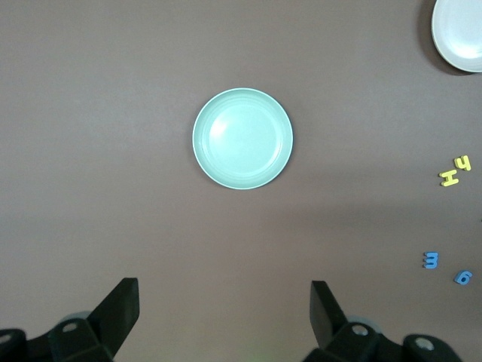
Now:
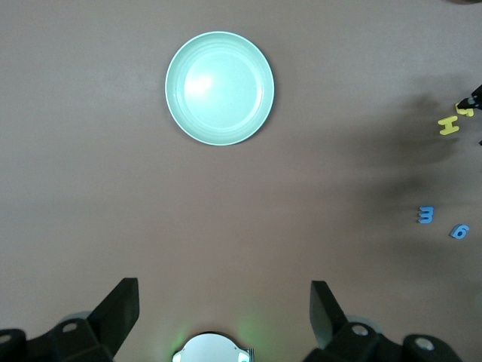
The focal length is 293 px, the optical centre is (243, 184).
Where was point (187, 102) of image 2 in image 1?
[211, 148]
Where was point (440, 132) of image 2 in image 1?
[442, 183]
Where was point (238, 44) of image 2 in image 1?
[261, 100]
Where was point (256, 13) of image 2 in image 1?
[278, 74]
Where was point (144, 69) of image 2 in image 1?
[174, 116]
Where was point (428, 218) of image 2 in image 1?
[433, 263]
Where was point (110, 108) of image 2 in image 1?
[138, 150]
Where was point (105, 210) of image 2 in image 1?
[123, 247]
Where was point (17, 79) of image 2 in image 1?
[54, 121]
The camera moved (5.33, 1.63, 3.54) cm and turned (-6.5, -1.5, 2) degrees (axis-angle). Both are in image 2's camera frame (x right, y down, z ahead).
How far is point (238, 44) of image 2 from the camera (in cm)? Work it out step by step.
In image 1: (261, 100)
Lens distortion: small
With the camera's turn undone = (261, 100) rotated by (6.5, 1.5, -2) degrees = (266, 62)
Shift in x = 266 − 238 = 28 px
Pixels from centre = 266 − 243 = 23 px
Depth = (focal length × move right − pixels from centre × move ahead) / shift = (293 × 5.33 − 23 × 3.54) / 28 = (1561.69 − 81.42) / 28 = 1480.27 / 28 = 52.9 cm
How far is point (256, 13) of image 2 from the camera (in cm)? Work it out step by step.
In image 1: (278, 74)
Lens distortion: small
With the camera's turn undone = (278, 74) rotated by (6.5, 1.5, -2) degrees = (283, 32)
Shift in x = 283 − 256 = 27 px
Pixels from centre = 283 − 243 = 40 px
Depth = (focal length × move right − pixels from centre × move ahead) / shift = (293 × 5.33 − 40 × 3.54) / 27 = (1561.69 − 141.6) / 27 = 1420.09 / 27 = 52.6 cm
